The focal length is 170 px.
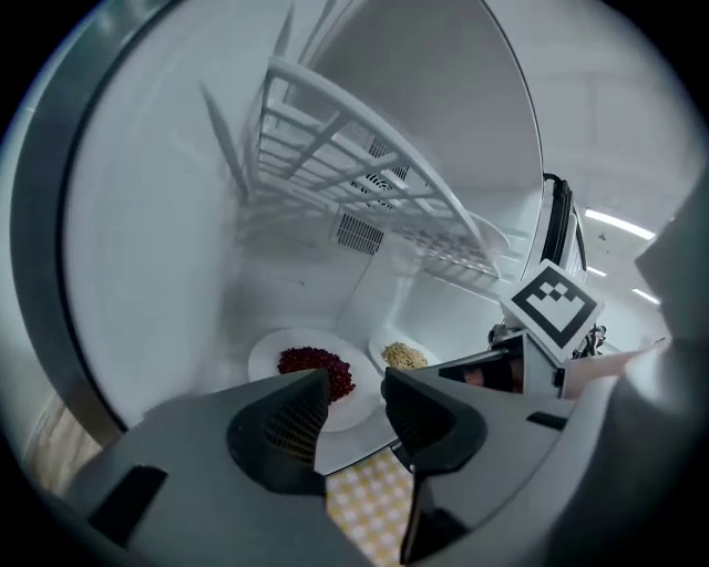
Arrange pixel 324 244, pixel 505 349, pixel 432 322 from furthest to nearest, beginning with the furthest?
pixel 432 322 → pixel 324 244 → pixel 505 349

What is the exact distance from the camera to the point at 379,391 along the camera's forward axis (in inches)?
7.49

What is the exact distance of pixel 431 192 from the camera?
90 mm

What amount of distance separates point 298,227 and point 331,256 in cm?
6.8

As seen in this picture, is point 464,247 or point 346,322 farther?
point 346,322

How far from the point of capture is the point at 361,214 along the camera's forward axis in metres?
0.243

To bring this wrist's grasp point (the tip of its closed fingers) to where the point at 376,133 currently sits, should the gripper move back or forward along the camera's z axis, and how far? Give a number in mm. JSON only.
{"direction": "back", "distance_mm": 53}

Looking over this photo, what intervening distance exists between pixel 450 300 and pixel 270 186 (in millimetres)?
353

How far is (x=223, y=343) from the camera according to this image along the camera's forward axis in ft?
0.496

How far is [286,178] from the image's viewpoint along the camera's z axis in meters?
0.159

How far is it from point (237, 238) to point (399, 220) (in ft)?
0.632

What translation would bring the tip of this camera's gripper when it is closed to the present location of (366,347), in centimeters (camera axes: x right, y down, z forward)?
(0.9, 5.1, 15.8)

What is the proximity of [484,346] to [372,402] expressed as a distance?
0.715ft

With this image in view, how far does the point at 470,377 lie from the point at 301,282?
0.230 metres

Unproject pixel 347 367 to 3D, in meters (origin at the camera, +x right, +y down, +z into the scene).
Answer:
(-0.011, 0.103, 0.195)

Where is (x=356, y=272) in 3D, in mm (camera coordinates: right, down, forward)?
(0, -20, 293)

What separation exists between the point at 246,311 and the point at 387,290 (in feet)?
0.860

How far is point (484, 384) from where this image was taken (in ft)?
0.314

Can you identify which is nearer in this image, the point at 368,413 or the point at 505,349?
the point at 505,349

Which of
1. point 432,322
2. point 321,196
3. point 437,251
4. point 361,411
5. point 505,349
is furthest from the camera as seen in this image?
point 432,322

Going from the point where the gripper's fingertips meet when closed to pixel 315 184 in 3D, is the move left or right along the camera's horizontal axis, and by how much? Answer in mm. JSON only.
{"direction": "left", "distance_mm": 50}

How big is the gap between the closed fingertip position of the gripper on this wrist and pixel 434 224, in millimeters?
135

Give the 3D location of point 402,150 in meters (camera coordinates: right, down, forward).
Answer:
(0.021, -0.062, 0.063)

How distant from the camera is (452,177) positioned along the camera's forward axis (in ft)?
0.969

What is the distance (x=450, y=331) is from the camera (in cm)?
29.4

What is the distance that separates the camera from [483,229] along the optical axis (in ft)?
0.420

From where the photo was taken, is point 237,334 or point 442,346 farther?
point 442,346
